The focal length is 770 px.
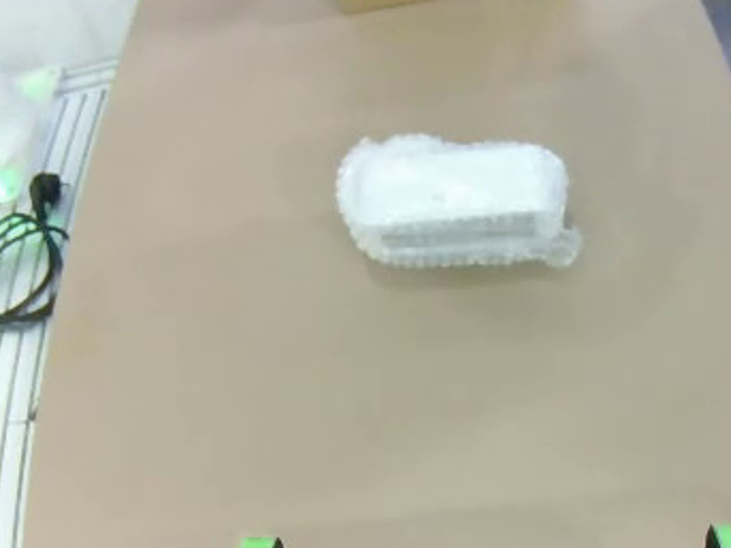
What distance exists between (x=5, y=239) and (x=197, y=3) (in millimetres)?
351

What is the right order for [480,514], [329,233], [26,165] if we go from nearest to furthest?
[480,514]
[329,233]
[26,165]

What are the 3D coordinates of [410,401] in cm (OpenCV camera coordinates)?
(2.9, 8.6, 51.9)

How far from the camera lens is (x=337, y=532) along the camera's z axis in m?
0.48

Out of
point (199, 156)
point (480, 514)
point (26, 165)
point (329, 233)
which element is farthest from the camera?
point (26, 165)

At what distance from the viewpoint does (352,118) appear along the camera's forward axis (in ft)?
2.21

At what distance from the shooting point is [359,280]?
0.58 meters

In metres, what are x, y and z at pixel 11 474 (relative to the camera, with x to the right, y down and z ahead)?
(-0.360, 0.191, 0.707)

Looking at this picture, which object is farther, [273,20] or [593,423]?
[273,20]

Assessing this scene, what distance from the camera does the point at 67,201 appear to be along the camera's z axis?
34.89 inches

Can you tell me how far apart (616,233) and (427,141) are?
0.16 m

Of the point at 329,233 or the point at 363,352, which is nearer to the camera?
the point at 363,352

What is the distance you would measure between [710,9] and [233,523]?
6.663 feet

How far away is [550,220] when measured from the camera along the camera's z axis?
0.51 metres

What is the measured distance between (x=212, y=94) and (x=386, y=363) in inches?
13.56

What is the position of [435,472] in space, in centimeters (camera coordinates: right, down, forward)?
(4.4, 12.8, 48.8)

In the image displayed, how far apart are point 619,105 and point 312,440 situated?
0.37 meters

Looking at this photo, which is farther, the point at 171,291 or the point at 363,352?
the point at 171,291

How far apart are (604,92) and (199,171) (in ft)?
1.18

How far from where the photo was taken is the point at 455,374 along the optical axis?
1.715 feet

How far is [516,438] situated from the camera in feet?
1.61

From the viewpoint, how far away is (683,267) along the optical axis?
1.743ft

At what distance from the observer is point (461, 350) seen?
1.747 feet
